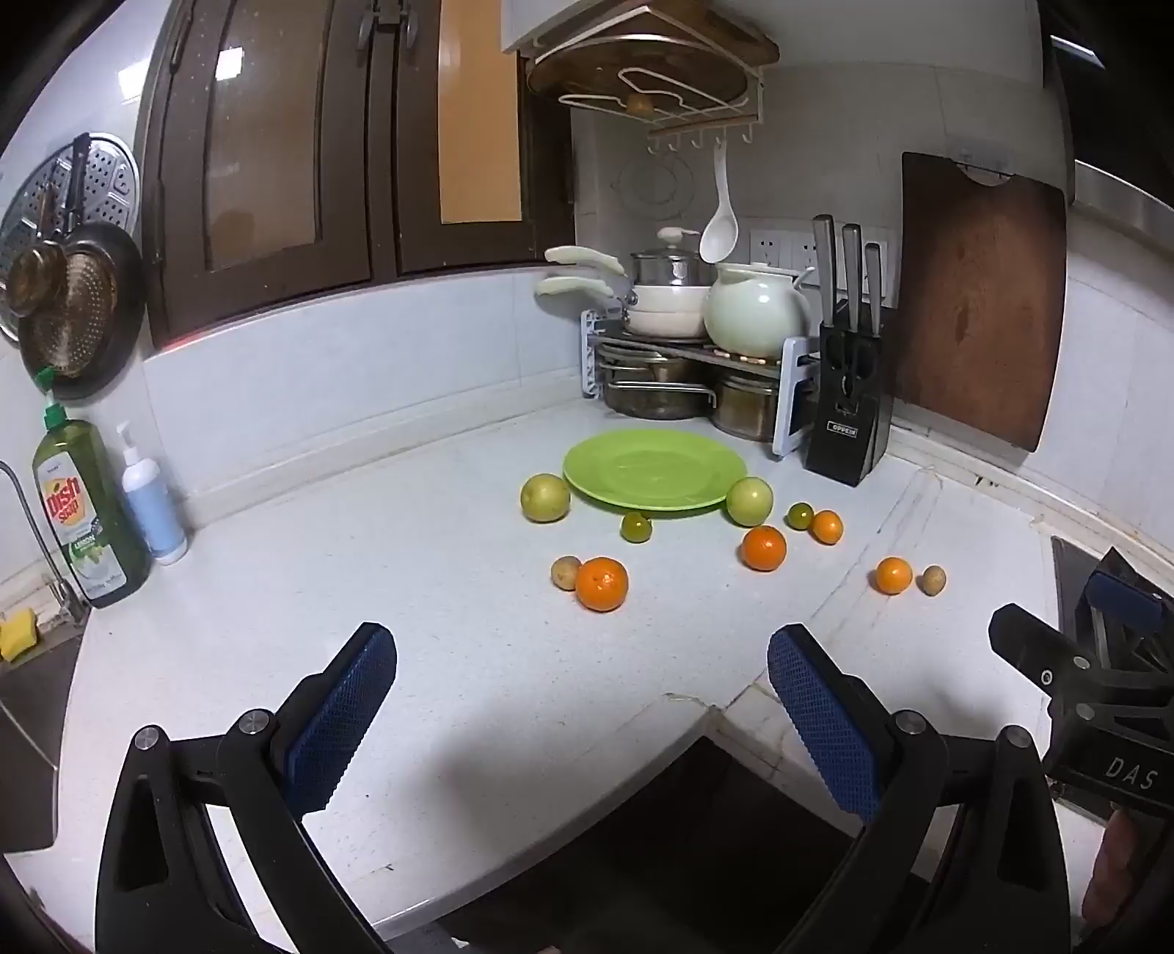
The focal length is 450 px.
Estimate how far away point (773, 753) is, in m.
0.23
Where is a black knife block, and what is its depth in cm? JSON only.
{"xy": [853, 412], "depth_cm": 48.2}
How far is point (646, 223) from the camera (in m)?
0.70
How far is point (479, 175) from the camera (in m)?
0.62
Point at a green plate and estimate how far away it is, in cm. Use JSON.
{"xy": [662, 472], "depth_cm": 54.3}
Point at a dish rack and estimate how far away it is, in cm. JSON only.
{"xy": [797, 365], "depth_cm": 51.1}
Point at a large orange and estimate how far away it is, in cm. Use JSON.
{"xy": [601, 584], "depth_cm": 33.0}
